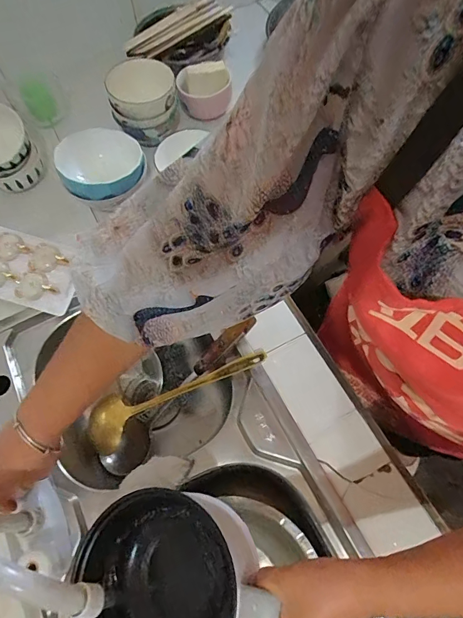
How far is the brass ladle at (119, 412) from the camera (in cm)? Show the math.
Opposite edges: (97, 451), (262, 350)
Actual span ≈ 30.7 cm
Span in the image = √((262 − 97)² + (451 − 350)²) = 193 px
Focal length ≈ 400 px
Distance = focal length × actual span / span in the image = 400 × 30.7 / 193 = 63.6 cm
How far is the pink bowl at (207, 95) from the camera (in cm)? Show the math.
Opposite edges: (204, 62), (204, 121)
Actual span ≈ 11.8 cm
Span in the image = 121 − 62 = 59 px
Distance = focal length × actual span / span in the image = 400 × 11.8 / 59 = 80.0 cm
